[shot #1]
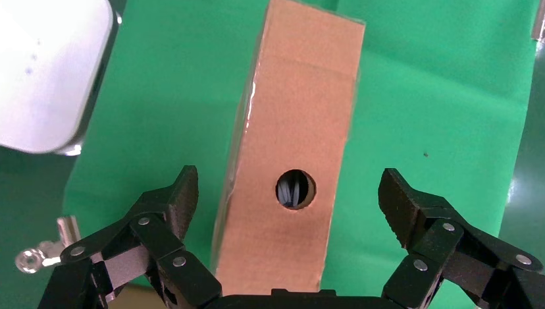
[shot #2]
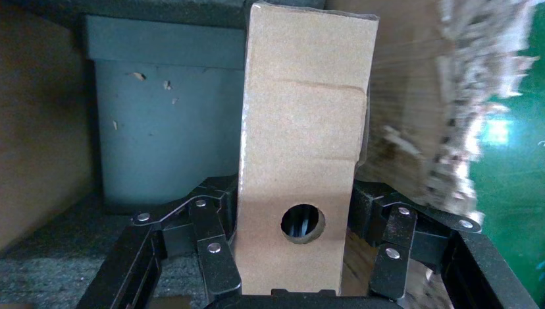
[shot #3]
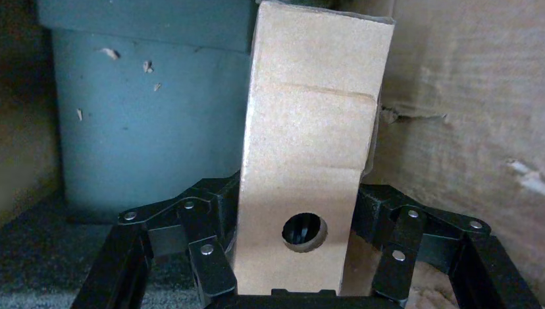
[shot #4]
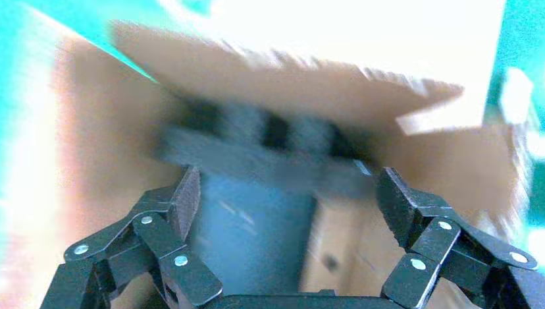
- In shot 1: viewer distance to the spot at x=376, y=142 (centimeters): 41
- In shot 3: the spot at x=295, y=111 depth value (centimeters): 12
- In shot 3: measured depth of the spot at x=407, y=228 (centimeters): 10
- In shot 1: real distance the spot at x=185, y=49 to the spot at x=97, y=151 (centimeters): 18
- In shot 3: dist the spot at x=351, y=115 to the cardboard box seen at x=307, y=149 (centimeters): 2
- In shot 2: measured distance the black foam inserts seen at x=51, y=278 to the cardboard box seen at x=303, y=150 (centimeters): 26
